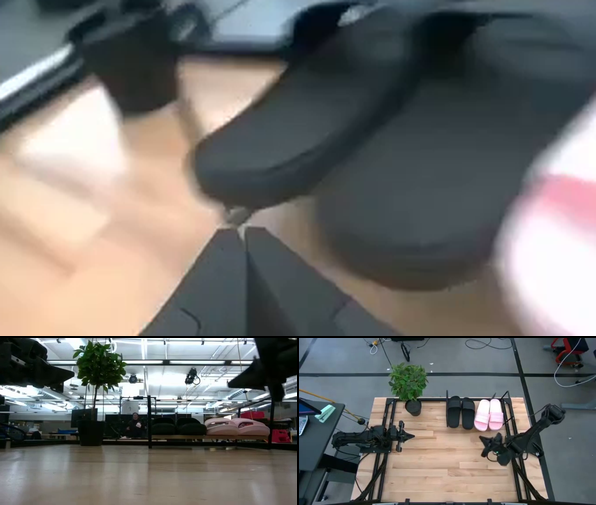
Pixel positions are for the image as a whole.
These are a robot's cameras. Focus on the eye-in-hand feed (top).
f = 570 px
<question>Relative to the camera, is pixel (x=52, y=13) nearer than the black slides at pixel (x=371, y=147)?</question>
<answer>no</answer>
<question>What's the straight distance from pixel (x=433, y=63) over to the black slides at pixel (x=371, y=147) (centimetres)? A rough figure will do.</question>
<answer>roughly 9 centimetres</answer>
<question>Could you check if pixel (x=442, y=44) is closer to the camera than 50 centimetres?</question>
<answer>yes</answer>
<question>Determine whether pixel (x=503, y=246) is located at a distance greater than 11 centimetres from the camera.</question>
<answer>yes</answer>
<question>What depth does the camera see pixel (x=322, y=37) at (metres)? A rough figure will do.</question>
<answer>roughly 0.41 metres</answer>
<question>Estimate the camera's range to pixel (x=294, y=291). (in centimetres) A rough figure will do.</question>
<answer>roughly 8 centimetres</answer>
